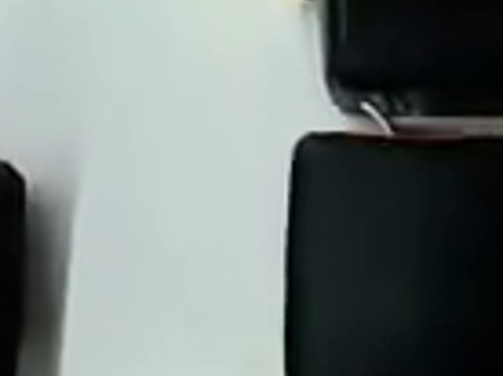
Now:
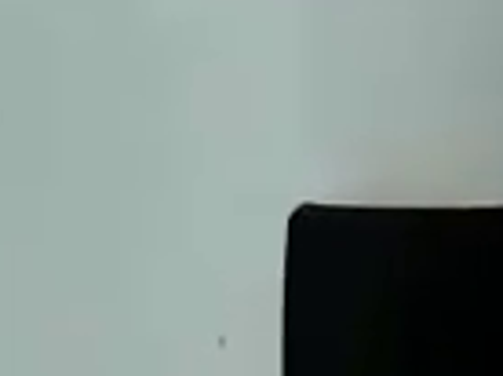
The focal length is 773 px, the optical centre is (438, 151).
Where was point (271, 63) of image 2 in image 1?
out of view
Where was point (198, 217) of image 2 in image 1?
out of view
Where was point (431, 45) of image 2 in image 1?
out of view
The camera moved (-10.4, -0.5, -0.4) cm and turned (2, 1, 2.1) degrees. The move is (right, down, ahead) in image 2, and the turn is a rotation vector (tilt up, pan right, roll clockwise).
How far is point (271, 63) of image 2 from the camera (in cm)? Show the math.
In image 1: out of view, so can't triangulate
Depth ≈ 15.7 cm
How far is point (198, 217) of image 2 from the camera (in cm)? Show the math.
In image 1: out of view, so can't triangulate
Depth ≈ 14.7 cm
